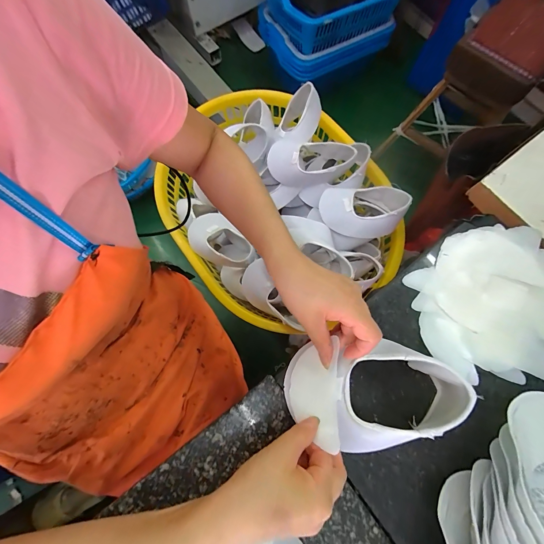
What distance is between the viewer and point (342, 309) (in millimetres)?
263

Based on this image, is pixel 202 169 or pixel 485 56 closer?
pixel 202 169

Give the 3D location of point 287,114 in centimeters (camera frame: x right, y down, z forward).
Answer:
(3.8, -39.4, 69.5)

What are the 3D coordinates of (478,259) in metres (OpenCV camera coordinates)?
(0.263, -0.016, 0.354)

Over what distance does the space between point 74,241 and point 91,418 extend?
0.30 m

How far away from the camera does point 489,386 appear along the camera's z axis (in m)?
0.31

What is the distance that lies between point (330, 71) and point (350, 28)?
16.9 cm

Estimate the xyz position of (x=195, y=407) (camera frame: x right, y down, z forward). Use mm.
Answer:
(-119, 209, 427)

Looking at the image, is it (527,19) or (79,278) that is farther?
(527,19)

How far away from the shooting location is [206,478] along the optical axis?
285 millimetres

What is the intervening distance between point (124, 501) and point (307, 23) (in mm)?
1413

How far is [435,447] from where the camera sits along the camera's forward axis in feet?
0.97

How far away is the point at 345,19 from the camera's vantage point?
1.12m

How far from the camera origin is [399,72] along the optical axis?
1.23m

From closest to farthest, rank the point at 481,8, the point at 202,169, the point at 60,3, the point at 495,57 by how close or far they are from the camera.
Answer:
the point at 60,3, the point at 202,169, the point at 495,57, the point at 481,8

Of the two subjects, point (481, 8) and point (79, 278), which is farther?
point (481, 8)

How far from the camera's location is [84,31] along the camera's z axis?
0.18m

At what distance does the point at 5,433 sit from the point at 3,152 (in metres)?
0.36

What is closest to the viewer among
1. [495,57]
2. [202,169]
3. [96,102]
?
[96,102]

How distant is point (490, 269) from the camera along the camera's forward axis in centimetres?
34.9

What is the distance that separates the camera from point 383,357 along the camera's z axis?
0.29 meters

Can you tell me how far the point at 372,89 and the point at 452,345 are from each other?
1.36 metres

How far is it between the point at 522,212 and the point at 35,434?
714mm
